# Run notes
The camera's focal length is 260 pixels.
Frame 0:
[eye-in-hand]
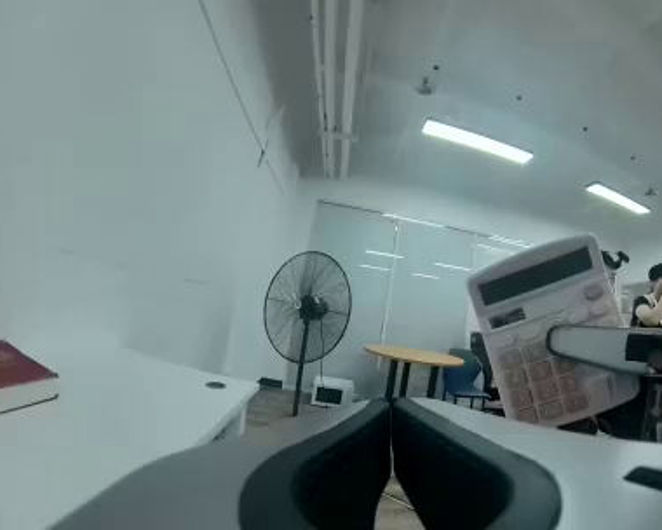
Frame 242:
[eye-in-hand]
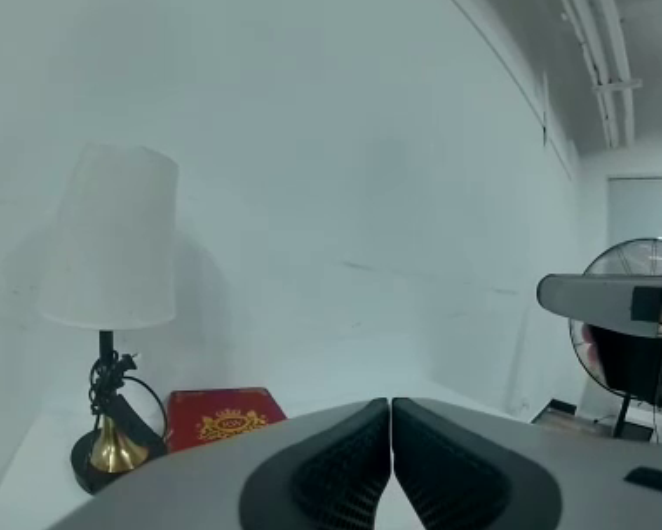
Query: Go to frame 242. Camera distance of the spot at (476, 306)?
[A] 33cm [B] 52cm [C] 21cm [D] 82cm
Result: [D]
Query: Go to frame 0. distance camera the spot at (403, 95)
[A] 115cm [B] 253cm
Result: [B]
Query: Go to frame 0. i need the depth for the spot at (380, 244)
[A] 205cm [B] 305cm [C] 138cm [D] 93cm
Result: [B]
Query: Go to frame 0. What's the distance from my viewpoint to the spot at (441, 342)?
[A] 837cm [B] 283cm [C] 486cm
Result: [B]
